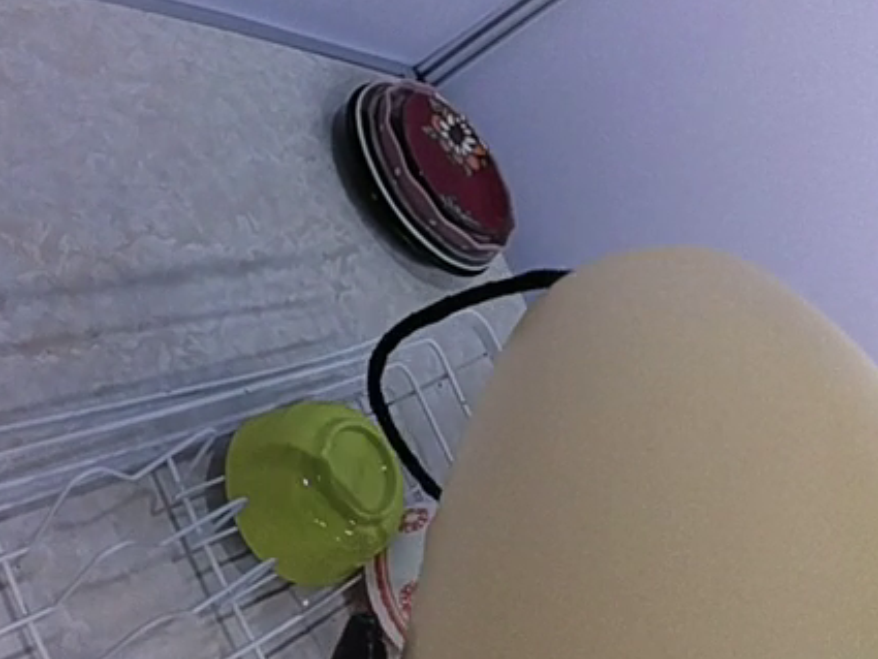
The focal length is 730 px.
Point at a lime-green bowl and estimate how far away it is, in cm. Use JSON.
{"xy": [317, 474], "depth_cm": 36.9}
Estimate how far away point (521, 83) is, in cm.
91.2
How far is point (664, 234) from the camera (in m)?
0.825
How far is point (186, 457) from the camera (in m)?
0.396
